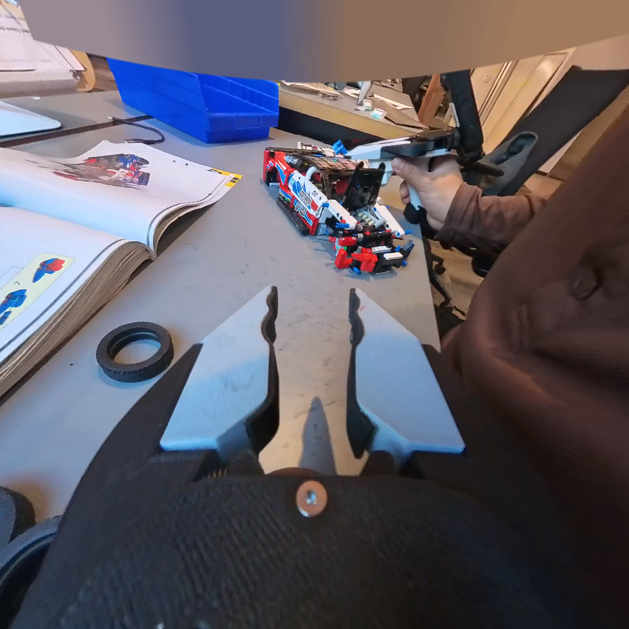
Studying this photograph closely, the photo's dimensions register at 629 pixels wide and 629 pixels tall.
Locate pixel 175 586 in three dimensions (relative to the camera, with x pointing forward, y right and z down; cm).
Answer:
(4.0, -2.1, 4.1)

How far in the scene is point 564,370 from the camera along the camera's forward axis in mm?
183

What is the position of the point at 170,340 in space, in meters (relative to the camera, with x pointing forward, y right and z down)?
(0.185, -0.101, 0.018)

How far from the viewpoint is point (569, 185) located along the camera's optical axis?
0.225m

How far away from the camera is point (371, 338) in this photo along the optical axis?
9.6 cm

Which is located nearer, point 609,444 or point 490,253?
point 609,444

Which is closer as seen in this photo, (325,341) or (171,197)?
(325,341)

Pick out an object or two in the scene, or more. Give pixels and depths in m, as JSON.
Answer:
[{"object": "part-built lego car", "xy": [326, 200], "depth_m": 0.326}, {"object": "open instruction book", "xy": [85, 211], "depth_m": 0.241}, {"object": "black rubber tyre", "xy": [134, 350], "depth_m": 0.188}, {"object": "grey table", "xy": [238, 272], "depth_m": 0.272}]

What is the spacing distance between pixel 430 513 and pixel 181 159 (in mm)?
543

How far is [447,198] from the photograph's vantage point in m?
0.384

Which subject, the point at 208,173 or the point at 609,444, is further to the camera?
the point at 208,173

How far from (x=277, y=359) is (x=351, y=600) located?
175 millimetres

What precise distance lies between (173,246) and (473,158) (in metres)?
0.421

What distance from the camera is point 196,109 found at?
0.481 meters

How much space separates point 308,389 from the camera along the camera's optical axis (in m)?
0.197

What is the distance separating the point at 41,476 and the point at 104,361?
6.2 centimetres

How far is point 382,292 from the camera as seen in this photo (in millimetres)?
300

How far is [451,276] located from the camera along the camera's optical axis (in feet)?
5.604
